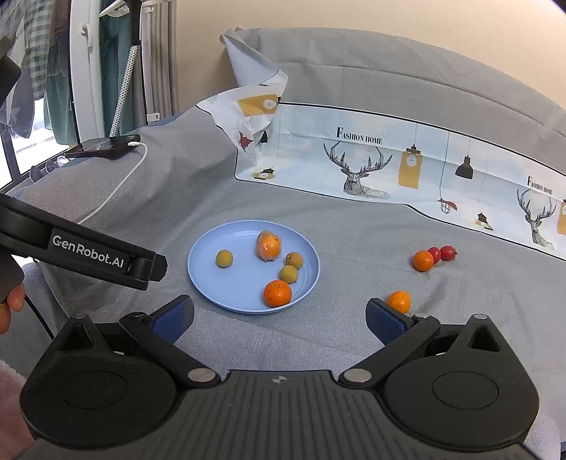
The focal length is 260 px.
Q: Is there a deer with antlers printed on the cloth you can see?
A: Yes, there is.
Q: dist the spot at pixel [410, 351] to the bare mandarin seen at [277, 292] in centimetres? Just the number.
A: 27.2
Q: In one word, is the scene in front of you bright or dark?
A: Bright
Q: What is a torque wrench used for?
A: A torque wrench is used to tighten bolts or nuts to a specific torque.
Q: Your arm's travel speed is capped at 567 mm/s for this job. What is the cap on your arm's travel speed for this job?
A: Your arm's travel speed is capped at 567 mm/s.
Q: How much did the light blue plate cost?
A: I can't tell the plate's price from a photo.
